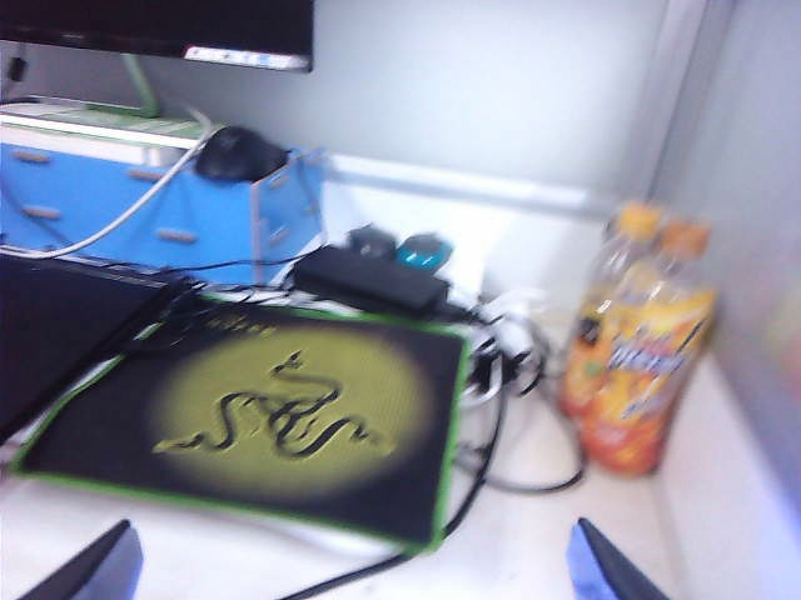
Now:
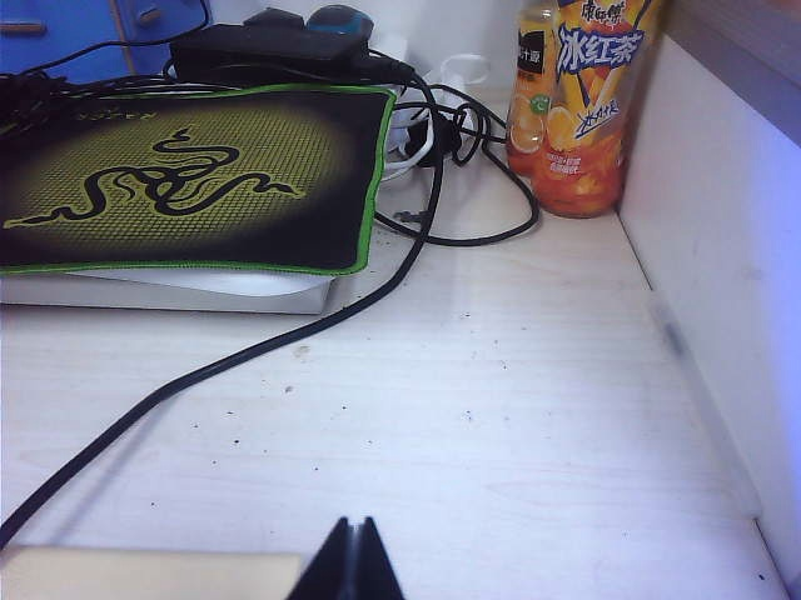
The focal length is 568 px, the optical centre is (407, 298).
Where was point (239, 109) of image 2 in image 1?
[342, 337]
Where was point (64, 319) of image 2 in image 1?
[177, 518]
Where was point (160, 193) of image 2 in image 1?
[278, 428]
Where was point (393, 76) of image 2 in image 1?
[469, 318]
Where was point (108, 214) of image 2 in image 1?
[237, 447]
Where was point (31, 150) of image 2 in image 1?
[176, 359]
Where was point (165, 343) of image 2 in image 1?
[258, 560]
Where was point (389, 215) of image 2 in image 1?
hidden
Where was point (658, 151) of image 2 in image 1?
[693, 452]
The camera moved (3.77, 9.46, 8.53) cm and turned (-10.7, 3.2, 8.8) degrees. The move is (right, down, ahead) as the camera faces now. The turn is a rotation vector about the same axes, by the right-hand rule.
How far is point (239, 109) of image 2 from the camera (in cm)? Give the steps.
In image 1: (342, 337)
Lens distortion: small
With the camera's turn undone = (342, 337) rotated by (10.7, -3.2, -8.8) degrees = (308, 243)
Shift in y = 243 - 109 = 134 px
Pixels from centre = 243 - 298 = -55 px
Depth = (focal length * move down - pixels from centre * move ahead) / shift = (568 * 9.46 - (-55) * 8.53) / 134 = (5373.28 - (-469.15)) / 134 = 5842.43 / 134 = 43.6 cm
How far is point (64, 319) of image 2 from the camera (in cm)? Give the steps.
In image 1: (177, 518)
Lens distortion: small
With the camera's turn undone = (177, 518) rotated by (10.7, -3.2, -8.8) degrees = (181, 440)
Shift in y = 440 - 319 = 121 px
Pixels from centre = 440 - 298 = 142 px
Depth = (focal length * move down - pixels from centre * move ahead) / shift = (568 * 9.46 - 142 * 8.53) / 121 = (5373.28 - 1211.26) / 121 = 4162.02 / 121 = 34.4 cm
